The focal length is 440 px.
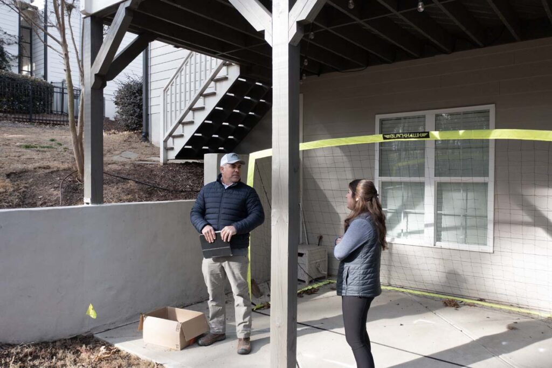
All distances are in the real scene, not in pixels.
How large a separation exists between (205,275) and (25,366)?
60.2 inches

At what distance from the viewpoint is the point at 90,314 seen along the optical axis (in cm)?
411

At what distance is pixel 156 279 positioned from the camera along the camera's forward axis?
4750 mm

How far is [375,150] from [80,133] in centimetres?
399

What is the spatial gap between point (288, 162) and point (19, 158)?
577 centimetres

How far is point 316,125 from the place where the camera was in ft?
20.9

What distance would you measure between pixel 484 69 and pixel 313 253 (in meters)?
3.09

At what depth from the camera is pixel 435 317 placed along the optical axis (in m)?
4.57

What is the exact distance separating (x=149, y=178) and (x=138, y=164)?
0.77 meters

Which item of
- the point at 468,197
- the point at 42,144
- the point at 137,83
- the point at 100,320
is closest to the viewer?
the point at 100,320

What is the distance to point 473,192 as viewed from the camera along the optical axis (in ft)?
16.8

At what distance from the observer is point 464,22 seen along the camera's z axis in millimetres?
4355

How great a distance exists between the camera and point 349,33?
484cm

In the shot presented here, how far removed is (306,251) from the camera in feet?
19.3

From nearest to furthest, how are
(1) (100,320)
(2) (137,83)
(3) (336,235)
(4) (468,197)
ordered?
(1) (100,320) → (4) (468,197) → (3) (336,235) → (2) (137,83)

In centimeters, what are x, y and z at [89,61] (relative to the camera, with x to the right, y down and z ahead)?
(-196, -129, 461)

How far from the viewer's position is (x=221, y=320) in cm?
396

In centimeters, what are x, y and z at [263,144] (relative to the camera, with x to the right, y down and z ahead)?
(-20, -65, 712)

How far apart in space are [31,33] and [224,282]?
15.9 m

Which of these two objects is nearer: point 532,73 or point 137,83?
point 532,73

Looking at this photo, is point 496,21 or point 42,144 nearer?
point 496,21

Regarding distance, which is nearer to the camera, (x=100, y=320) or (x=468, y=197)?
(x=100, y=320)

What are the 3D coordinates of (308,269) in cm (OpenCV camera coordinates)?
(44, 115, 590)
